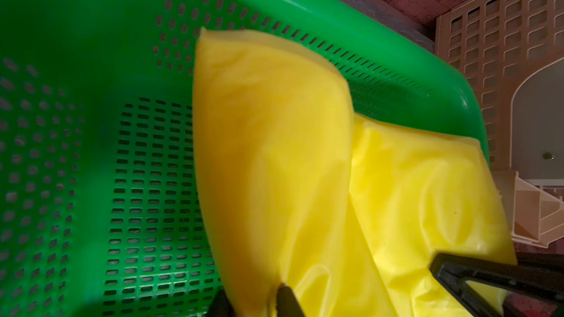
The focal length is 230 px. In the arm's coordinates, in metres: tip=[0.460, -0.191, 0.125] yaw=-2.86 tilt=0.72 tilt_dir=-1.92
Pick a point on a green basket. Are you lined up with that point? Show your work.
Green basket: pixel (73, 283)
Where the gripper would land if it went straight down: (254, 298)
Gap right in the image ≈ -0.078 m
Gap up in the image ≈ -0.014 m, after correcting for the viewing angle (in raw pixels, the point is above the landing spot)
Image right, in the arm's axes = (cos(yaw), sin(yaw)) = (cos(-2.86), sin(-2.86)) = (-0.961, -0.278)
Image up, in the arm's axes = (-sin(yaw), cos(yaw)) = (0.278, -0.961)
Move = gap right × image right + gap up × image up = -0.078 × (-0.961, -0.278) + (-0.014) × (0.278, -0.961) = (0.071, 0.035) m
Goal = tip + move = (0.460, -0.191) + (0.071, 0.035) = (0.531, -0.156) m
Length of the move = √(0.071² + 0.035²) = 0.079 m
Lined up (within 0.02 m)? 0.079 ≥ 0.02, so no
